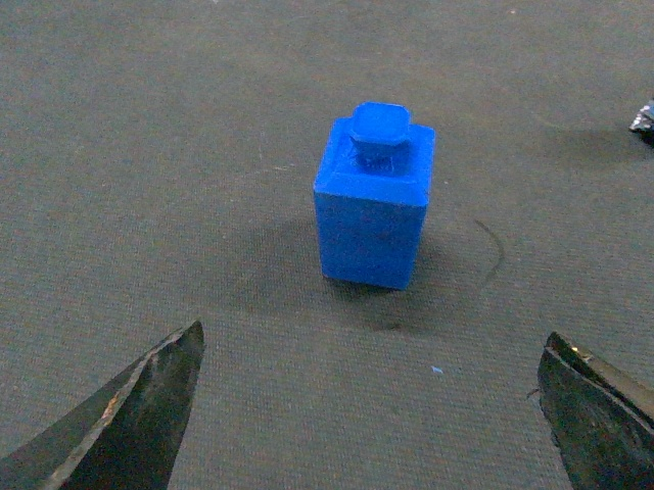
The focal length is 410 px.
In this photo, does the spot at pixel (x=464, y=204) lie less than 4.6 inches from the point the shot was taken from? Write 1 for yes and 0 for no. 0
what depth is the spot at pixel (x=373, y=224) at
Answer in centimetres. 17.8
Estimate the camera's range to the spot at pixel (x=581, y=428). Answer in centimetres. 8.4
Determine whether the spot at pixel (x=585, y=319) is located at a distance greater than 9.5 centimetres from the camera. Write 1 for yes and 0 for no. 1
